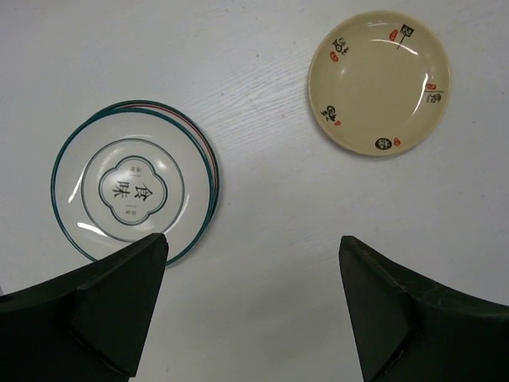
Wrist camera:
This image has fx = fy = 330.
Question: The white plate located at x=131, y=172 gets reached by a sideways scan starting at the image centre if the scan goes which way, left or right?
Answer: Left.

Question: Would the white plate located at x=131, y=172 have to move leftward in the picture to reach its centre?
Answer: No.

